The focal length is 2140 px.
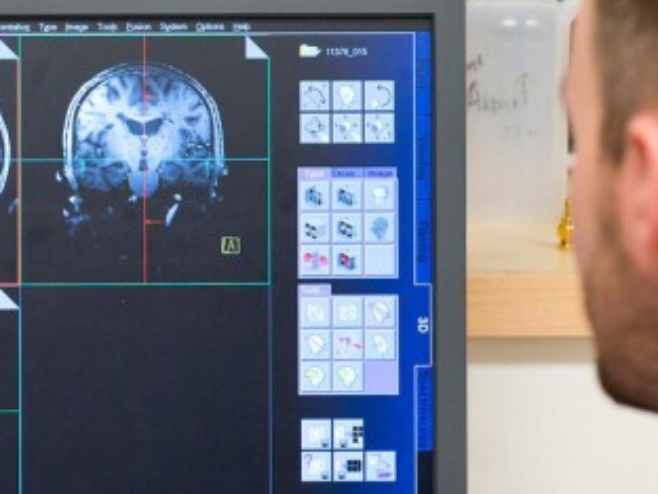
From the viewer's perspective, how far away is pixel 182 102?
1.59 metres

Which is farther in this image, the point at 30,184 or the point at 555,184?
the point at 555,184

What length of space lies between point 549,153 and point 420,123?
0.33 metres

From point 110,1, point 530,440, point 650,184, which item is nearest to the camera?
point 650,184

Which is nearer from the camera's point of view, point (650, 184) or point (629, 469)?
point (650, 184)

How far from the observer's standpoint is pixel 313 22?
62.9 inches

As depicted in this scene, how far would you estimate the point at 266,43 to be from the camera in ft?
5.23

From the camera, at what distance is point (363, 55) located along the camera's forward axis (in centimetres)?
160

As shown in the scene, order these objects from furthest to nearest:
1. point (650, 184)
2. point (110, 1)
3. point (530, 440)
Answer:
point (530, 440) → point (110, 1) → point (650, 184)

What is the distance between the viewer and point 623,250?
1.15 metres

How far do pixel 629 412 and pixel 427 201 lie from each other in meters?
0.35

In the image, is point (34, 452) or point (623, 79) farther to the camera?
point (34, 452)

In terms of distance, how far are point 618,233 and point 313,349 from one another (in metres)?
0.49

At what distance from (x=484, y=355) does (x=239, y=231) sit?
1.09 feet

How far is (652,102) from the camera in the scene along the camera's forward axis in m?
1.10

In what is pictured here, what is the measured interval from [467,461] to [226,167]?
0.98 feet

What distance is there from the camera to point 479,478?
186cm

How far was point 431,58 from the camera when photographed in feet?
5.27

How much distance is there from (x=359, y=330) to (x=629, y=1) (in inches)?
21.3

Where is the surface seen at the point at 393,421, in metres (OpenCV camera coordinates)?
(0.05, 0.13, 1.61)

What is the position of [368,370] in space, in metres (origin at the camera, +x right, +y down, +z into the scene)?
(0.03, 0.09, 1.61)

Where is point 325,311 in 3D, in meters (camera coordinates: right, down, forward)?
(0.00, 0.05, 1.60)

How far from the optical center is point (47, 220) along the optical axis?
1.58m
